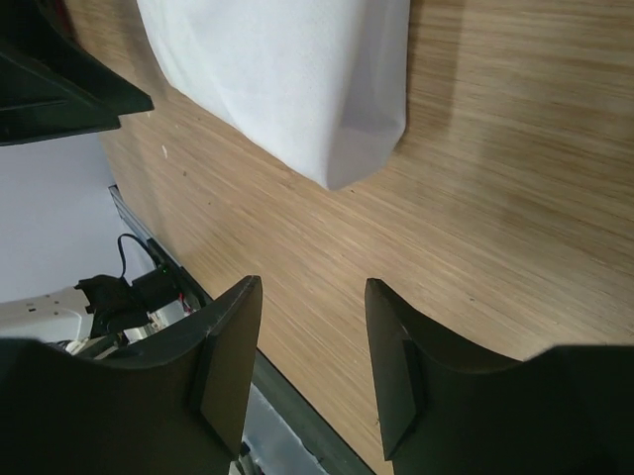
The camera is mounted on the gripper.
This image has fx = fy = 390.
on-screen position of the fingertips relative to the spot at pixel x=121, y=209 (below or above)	below
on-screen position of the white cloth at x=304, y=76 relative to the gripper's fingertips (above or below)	above
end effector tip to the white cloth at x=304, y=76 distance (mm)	77
